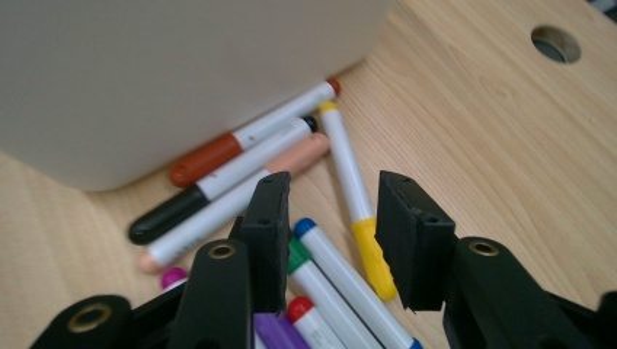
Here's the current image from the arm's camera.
Question: Guess how far the yellow-capped marker near column 352, row 191 is from the lens.
A) 22in B) 8in C) 13in
Answer: B

Question: How far does the spot at column 153, row 275 lie from the point of view of this shot?
A) 7in B) 4in
Answer: A

Question: So how far away from us is the spot at column 547, row 271 in this picture?
A) 3in B) 14in C) 5in D) 8in
Answer: D

Question: Which lies at the greater depth: the spot at column 42, row 159 or the spot at column 26, row 195?
A) the spot at column 26, row 195 B) the spot at column 42, row 159
Answer: A

